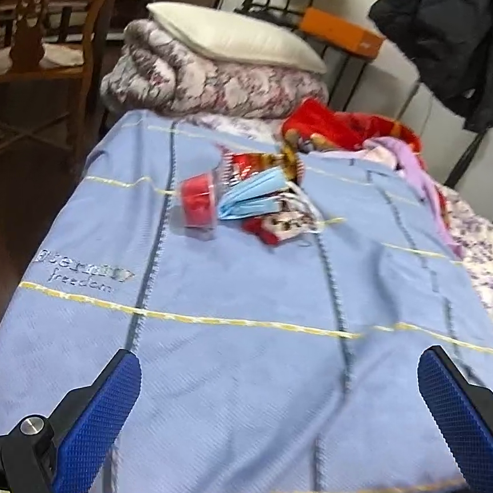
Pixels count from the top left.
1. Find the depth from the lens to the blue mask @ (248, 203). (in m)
~0.339 metres
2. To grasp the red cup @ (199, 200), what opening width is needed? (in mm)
~32 millimetres
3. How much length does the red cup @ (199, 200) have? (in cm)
~5.0 centimetres
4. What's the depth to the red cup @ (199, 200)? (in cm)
~30.6 centimetres
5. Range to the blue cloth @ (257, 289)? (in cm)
~30.0 centimetres
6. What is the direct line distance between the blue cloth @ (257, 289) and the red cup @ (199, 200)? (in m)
~0.093 metres
